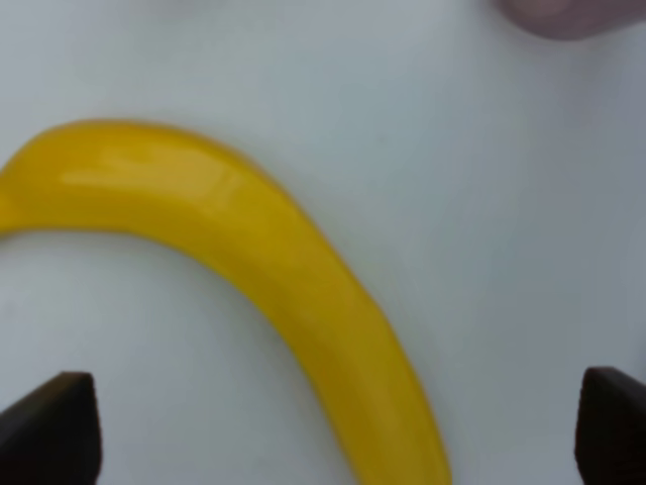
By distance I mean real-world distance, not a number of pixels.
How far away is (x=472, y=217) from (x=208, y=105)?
0.330 feet

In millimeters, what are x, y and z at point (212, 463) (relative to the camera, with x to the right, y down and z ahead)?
(-38, 74, 210)

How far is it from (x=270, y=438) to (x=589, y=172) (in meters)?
0.150

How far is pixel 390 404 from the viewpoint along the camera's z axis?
20.4cm

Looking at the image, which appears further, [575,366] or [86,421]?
[575,366]

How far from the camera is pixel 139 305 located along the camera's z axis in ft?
0.664

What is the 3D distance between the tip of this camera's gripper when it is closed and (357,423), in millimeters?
88

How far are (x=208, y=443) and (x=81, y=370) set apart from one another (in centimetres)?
4.9

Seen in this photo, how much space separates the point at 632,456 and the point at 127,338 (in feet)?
0.506

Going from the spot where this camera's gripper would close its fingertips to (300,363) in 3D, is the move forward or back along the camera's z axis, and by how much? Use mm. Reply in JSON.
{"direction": "forward", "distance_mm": 86}

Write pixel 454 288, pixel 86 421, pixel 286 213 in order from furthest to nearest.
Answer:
pixel 454 288
pixel 286 213
pixel 86 421

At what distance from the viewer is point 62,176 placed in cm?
17.4

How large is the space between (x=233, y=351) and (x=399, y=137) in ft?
0.308

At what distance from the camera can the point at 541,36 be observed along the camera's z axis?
216 mm

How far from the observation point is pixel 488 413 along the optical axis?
9.03 inches

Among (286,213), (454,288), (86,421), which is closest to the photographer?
(86,421)

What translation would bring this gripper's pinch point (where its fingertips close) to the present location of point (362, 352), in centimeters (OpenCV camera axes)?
(0.8, 0.3, 7.9)

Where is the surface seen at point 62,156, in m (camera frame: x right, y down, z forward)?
(-0.074, -0.026, 0.174)

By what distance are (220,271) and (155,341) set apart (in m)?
0.038

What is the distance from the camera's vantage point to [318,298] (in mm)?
192

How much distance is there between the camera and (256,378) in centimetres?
21.2

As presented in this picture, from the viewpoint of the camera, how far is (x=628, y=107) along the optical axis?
0.741 feet

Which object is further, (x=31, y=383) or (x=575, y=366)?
(x=575, y=366)

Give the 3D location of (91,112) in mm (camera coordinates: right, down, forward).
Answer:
(-73, -42, 192)

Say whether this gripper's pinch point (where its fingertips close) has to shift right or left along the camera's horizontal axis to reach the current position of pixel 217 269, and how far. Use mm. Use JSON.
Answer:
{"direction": "left", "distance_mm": 37}

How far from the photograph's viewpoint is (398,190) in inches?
8.49
